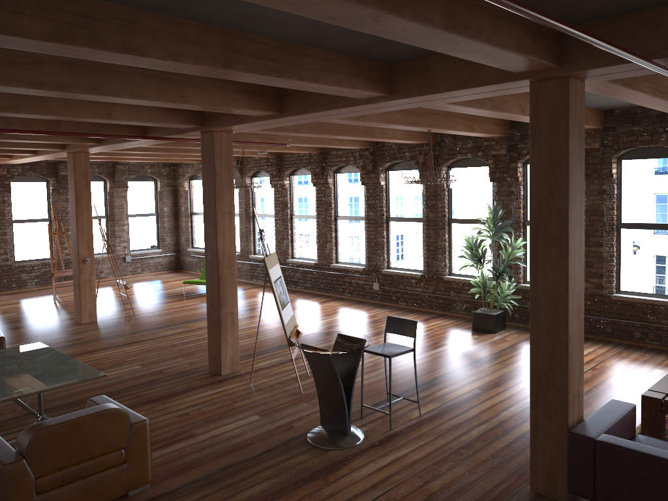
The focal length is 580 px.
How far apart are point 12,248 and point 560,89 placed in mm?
13808

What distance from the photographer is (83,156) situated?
10.4 metres

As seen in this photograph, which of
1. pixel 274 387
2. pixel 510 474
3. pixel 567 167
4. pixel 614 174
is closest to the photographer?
pixel 567 167

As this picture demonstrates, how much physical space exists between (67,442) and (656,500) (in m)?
3.97

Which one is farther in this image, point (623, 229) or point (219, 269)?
point (623, 229)

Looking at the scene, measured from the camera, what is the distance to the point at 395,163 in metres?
11.4

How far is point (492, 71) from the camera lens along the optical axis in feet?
14.1

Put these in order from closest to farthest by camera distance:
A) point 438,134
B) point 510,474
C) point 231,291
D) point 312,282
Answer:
point 510,474 → point 231,291 → point 438,134 → point 312,282

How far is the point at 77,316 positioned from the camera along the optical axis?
414 inches

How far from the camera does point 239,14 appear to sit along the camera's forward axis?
3.47m

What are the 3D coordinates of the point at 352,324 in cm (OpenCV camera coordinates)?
(32, 173, 994)

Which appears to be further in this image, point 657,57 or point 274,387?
point 274,387

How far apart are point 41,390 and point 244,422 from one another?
192cm

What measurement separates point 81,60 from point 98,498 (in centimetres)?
333

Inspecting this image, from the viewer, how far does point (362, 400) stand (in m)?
5.83

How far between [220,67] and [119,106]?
9.90 feet

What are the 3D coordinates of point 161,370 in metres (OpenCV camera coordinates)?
(-2.26, 1.93, 7.59)

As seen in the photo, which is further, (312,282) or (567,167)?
(312,282)

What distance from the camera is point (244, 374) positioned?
24.2 feet

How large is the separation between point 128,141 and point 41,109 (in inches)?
108

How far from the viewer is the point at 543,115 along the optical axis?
417cm

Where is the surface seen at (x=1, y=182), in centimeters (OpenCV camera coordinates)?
(-787, -98, 1369)

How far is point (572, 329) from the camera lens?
4.18m
